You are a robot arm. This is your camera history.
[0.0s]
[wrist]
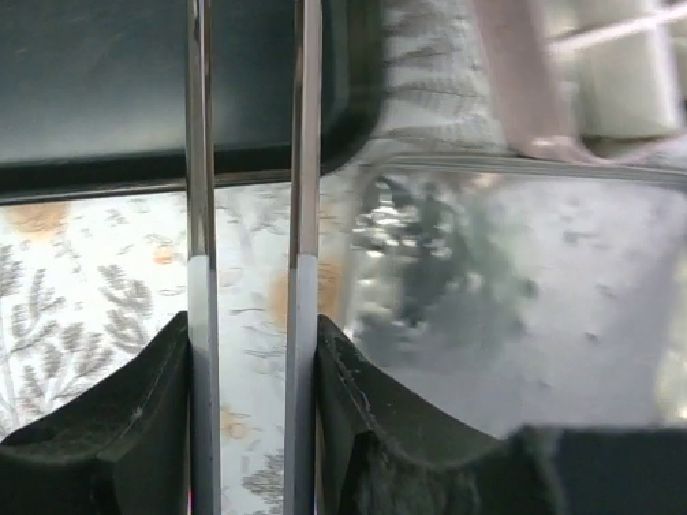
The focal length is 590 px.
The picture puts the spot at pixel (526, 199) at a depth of 29 cm.
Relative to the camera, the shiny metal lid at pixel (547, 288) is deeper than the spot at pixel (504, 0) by 7 cm.
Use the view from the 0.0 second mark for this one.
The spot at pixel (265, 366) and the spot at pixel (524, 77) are 17 cm apart.
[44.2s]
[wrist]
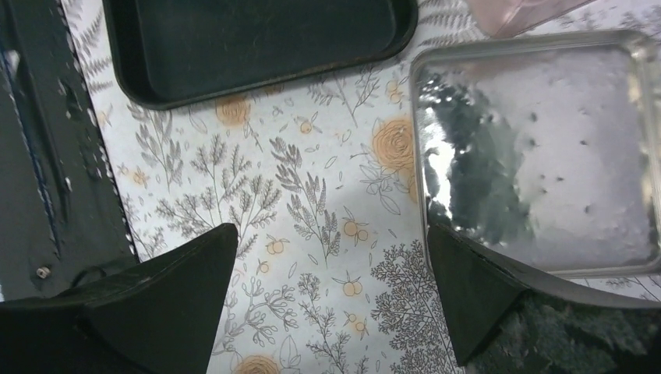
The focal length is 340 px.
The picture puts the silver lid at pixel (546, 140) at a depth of 26 cm.
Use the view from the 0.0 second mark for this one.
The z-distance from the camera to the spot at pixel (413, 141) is 28 cm.
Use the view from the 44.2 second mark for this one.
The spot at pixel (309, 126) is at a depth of 28 cm.
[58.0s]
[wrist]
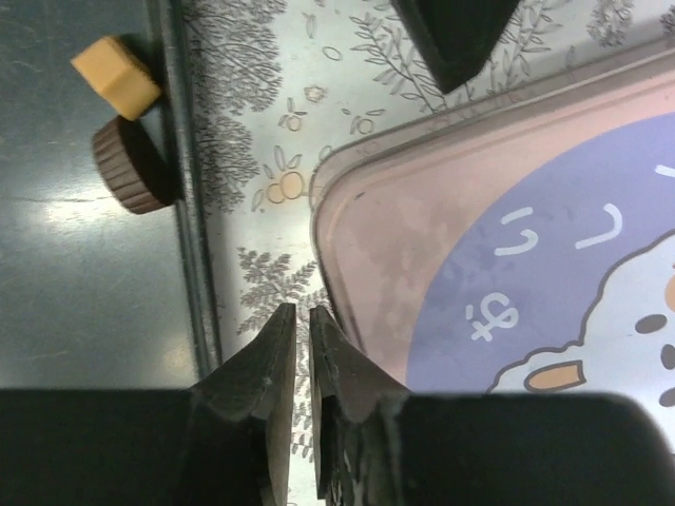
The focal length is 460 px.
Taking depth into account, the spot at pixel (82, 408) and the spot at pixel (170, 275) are 17 cm apart.
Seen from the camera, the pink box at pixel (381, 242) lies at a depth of 14 cm.
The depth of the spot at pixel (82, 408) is 3 cm.
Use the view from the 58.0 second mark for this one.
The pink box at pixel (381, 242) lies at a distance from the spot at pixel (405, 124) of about 7 cm.
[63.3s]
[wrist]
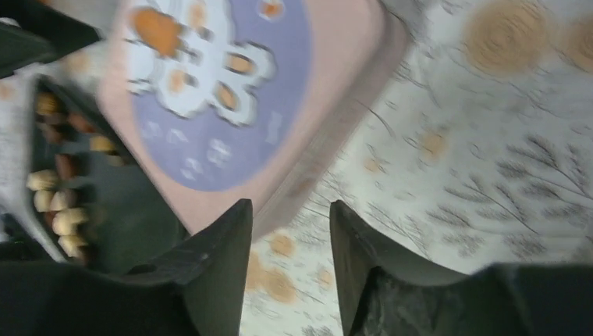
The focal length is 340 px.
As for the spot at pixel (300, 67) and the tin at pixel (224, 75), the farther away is the tin at pixel (224, 75).
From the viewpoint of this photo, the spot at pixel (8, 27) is 26 cm away.
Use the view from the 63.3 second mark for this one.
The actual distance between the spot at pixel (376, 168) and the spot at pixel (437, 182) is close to 4 cm.
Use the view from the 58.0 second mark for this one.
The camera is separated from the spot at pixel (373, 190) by 13 cm.
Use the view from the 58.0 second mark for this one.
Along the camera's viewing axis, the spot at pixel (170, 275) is 19 cm out.
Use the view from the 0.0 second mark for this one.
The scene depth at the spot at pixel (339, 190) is 28 cm.
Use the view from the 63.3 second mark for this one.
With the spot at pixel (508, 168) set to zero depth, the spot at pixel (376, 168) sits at 4 cm.
